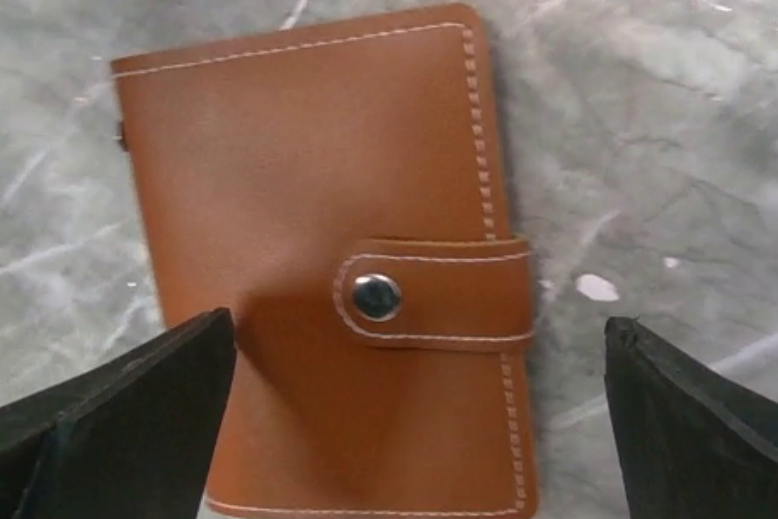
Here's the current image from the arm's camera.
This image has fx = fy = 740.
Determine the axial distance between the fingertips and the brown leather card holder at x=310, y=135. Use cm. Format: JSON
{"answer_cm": 2.5}
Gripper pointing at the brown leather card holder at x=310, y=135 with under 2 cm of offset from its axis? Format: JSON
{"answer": false}
